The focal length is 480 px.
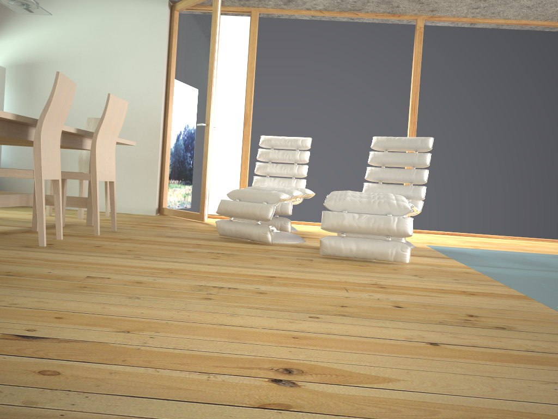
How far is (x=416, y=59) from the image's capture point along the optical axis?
5453 millimetres

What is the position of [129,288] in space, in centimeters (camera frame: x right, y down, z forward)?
(-59, 37, 192)

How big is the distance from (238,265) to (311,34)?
373cm

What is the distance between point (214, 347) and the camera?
1313 mm

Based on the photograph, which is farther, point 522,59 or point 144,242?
point 522,59

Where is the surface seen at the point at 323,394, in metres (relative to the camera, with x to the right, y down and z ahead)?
(0.10, 0.44, 1.06)

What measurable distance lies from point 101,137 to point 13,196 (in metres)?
0.90

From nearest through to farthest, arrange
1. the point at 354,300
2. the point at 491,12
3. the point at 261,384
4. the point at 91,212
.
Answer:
1. the point at 261,384
2. the point at 354,300
3. the point at 91,212
4. the point at 491,12

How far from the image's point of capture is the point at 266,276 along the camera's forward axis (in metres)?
2.36

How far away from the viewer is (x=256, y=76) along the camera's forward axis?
558cm

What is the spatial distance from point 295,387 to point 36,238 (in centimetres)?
257

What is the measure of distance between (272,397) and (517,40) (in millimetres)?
5575

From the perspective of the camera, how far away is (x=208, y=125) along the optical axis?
16.2 ft

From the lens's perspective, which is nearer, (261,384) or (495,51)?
(261,384)

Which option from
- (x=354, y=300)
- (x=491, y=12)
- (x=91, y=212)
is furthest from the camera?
(x=491, y=12)

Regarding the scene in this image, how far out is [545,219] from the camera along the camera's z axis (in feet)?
17.8

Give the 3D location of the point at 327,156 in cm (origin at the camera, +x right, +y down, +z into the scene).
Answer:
(56, -44, 555)

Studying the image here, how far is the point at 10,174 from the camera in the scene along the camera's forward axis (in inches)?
109

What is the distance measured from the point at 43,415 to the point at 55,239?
8.00ft

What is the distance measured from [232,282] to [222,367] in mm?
999

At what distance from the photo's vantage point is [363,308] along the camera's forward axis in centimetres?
185

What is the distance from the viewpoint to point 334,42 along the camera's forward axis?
18.1ft

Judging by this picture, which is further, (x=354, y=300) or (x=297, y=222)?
(x=297, y=222)
